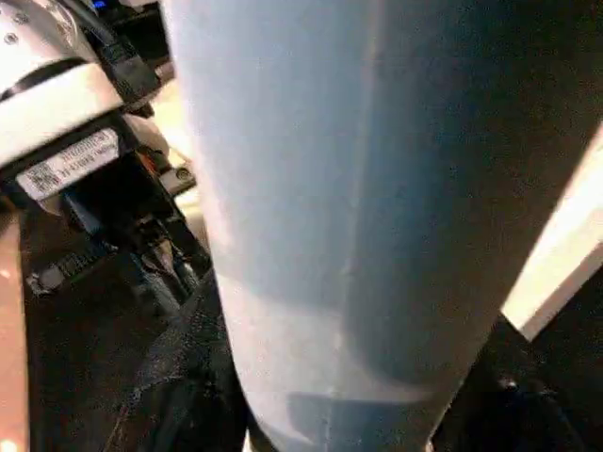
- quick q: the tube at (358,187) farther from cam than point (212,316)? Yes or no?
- no
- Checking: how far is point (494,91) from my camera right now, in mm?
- 38 millimetres
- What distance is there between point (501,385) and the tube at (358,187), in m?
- 0.056 metres
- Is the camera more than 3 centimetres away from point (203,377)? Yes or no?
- yes
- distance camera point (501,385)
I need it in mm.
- 72 millimetres
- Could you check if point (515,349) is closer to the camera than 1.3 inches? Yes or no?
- no
